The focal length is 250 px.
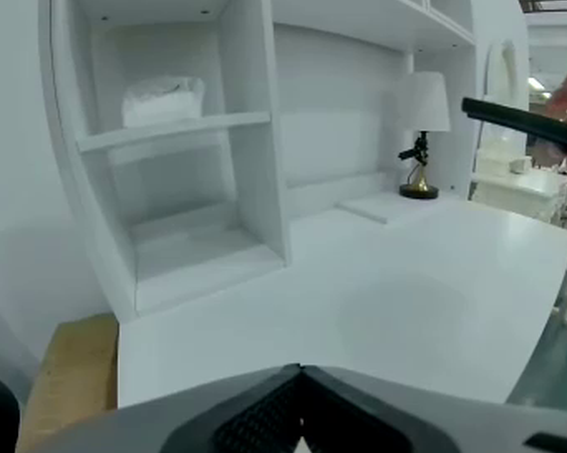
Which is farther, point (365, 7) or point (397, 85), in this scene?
point (397, 85)

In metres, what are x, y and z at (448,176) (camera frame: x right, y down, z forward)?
(0.619, -0.194, 0.826)

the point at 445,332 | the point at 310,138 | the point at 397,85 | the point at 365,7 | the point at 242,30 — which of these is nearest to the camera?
the point at 445,332

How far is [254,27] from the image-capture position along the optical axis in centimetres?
34.3

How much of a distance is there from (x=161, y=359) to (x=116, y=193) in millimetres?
391

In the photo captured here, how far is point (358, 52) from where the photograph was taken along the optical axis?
0.711m

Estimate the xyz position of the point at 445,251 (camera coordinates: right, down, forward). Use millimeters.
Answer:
(337, 50, 461)

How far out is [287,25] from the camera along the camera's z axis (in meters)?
0.579

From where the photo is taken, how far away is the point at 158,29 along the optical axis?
438mm

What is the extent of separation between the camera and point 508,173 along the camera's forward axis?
1.193 meters

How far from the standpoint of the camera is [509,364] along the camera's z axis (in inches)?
7.86

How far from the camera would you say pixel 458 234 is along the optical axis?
20.69 inches

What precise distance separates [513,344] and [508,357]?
0.028m

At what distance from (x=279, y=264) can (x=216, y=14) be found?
0.545 meters

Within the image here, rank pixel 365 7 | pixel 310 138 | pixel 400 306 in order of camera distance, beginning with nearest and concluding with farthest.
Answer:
pixel 400 306 < pixel 365 7 < pixel 310 138

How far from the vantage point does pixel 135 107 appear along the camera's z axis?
11.86 inches

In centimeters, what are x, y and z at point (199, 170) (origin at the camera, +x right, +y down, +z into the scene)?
(-20.6, -13.9, 59.6)

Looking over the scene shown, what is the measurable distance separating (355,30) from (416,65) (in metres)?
0.353

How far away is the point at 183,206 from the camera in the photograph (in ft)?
1.971

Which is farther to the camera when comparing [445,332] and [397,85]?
[397,85]

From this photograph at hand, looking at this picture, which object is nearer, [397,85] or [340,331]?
[340,331]

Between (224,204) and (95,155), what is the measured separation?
33.0cm

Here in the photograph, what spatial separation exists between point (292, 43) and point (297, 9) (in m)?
0.124
